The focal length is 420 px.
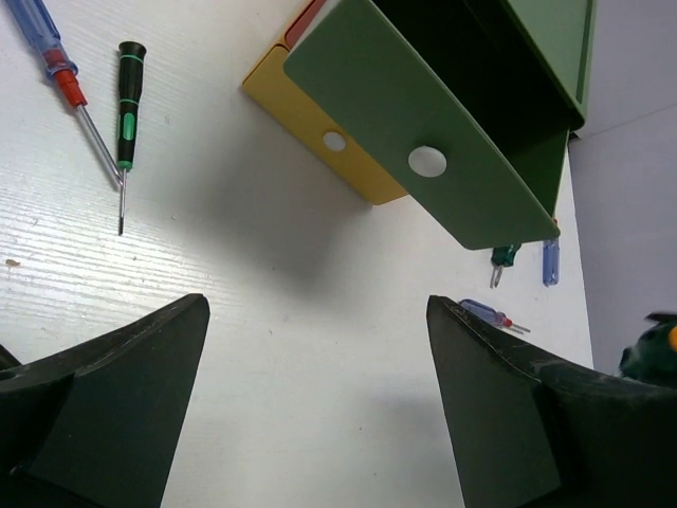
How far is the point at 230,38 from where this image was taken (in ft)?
1.26

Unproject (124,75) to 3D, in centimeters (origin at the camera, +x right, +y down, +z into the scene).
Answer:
(-15.3, -13.6, 30.6)

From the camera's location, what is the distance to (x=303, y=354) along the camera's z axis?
37.1 cm

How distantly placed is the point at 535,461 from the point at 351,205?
38.2 cm

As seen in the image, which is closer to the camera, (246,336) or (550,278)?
(246,336)

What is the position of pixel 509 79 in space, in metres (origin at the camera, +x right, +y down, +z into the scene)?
(0.147, -0.147, 0.339)

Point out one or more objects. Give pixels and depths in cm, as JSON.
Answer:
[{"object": "blue-and-red screwdriver", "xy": [48, 48], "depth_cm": 27.7}]

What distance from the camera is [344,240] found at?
425 mm

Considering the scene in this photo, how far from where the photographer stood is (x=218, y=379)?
1.048 ft

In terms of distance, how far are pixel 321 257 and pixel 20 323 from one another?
239 mm

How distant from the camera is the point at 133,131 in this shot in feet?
1.00

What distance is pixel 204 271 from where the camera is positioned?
32.9 centimetres

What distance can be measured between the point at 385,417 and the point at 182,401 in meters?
0.33

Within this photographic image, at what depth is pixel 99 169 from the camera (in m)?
0.29

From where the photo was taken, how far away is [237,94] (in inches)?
14.92

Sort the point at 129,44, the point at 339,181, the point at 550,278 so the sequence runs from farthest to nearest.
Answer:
1. the point at 550,278
2. the point at 339,181
3. the point at 129,44

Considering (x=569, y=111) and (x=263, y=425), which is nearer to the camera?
(x=569, y=111)

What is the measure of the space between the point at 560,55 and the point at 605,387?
11.59 inches
